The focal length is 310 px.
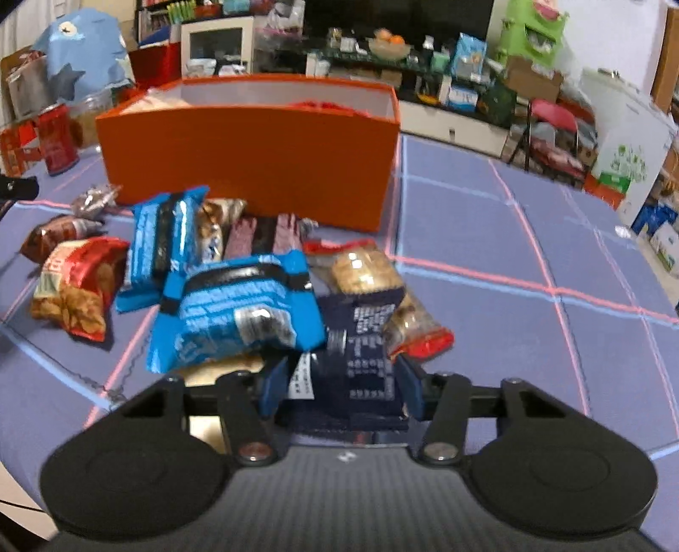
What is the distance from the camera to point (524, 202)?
0.377 m

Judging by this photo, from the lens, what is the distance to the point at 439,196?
1.122ft

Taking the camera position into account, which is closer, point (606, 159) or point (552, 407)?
point (552, 407)

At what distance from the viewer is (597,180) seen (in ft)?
3.972

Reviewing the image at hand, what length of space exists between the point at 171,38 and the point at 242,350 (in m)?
1.994

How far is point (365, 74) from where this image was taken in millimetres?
1342

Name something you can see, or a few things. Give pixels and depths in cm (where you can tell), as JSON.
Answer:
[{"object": "red chip bag", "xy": [76, 289]}, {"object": "dark navy pack", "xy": [360, 360], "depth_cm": 12.5}, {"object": "clear cracker pack", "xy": [364, 271]}]

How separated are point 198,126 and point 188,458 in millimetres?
239

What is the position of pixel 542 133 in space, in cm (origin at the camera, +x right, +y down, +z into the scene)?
(97.1, -74.9, 125.0)

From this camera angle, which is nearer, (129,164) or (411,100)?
(129,164)

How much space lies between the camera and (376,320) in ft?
0.415

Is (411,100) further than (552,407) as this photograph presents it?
Yes

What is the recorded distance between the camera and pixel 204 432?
12.7 cm

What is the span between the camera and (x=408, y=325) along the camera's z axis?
17.9cm

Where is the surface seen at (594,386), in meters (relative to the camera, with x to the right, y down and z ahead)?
(0.189, 0.081, 0.180)

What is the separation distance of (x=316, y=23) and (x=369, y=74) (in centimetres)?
48.4

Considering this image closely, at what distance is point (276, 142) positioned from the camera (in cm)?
21.7

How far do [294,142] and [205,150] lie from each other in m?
0.077
